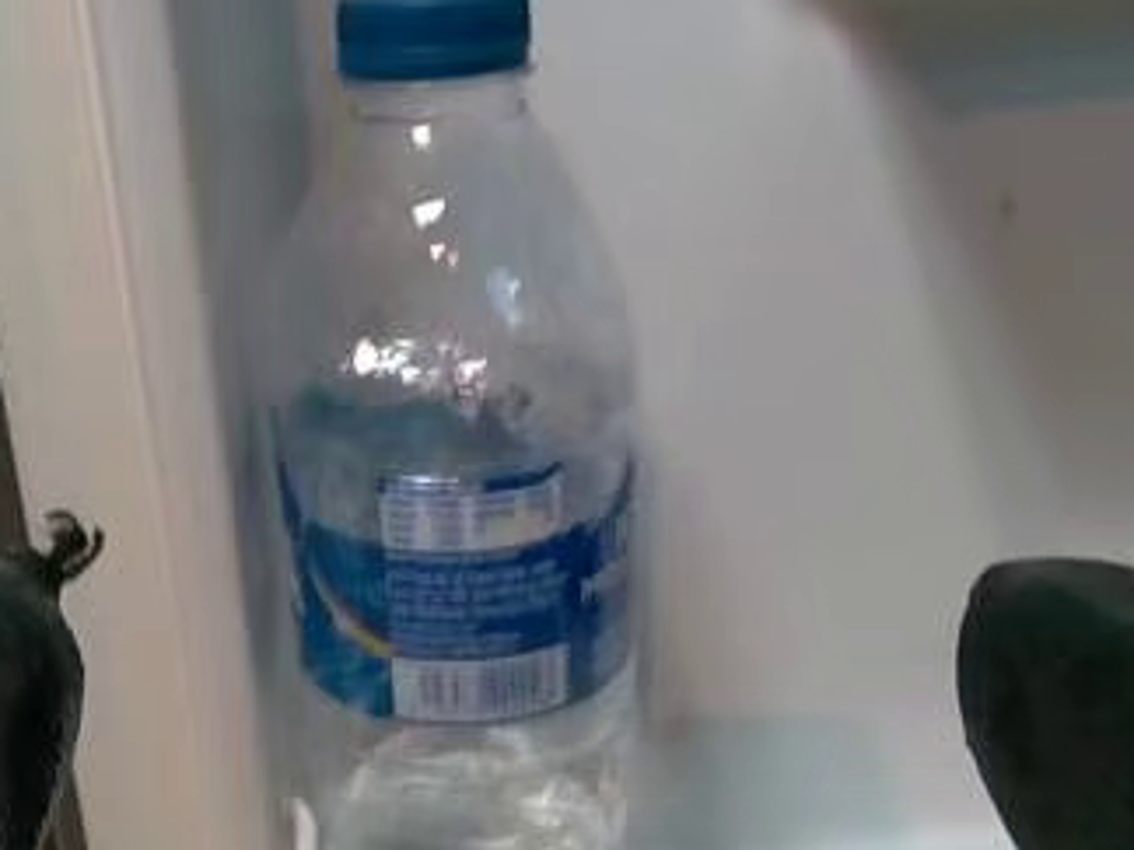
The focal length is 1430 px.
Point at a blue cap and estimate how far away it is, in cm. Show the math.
Location: (439, 26)
Edges: (337, 29), (530, 29)
Span in pixels = 530 - 337 = 193 px
Real span: about 2.7 cm
Depth = focal length * real span / span in pixels = 1430 * 2.7 / 193 = 20.0 cm
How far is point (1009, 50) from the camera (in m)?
0.271
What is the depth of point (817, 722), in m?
0.317
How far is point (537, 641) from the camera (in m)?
0.230
